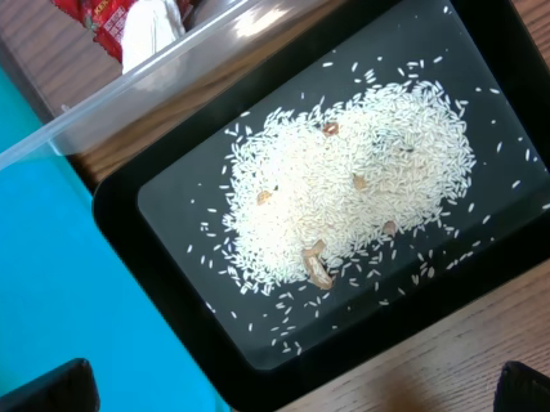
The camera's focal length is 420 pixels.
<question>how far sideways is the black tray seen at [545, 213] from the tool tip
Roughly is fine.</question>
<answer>Roughly 0.17 metres right.</answer>
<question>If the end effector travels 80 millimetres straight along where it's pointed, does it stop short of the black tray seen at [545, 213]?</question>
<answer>yes</answer>
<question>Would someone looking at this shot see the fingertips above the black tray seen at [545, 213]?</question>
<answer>No.</answer>
